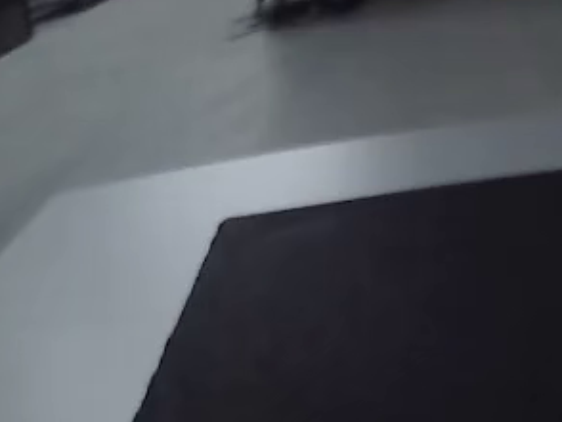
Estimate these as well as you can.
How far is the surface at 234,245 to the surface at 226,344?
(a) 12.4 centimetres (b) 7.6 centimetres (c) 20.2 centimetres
(c) 20.2 centimetres
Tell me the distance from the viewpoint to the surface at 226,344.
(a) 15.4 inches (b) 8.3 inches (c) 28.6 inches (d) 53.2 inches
(c) 28.6 inches
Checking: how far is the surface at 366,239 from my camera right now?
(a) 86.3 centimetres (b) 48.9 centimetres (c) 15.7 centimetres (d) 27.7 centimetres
(a) 86.3 centimetres
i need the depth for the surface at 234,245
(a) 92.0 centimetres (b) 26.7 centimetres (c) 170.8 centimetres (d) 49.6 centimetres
(a) 92.0 centimetres
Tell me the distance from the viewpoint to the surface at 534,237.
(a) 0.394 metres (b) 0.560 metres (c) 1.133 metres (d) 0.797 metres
(d) 0.797 metres
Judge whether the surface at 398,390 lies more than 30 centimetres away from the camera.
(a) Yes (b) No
(a) Yes
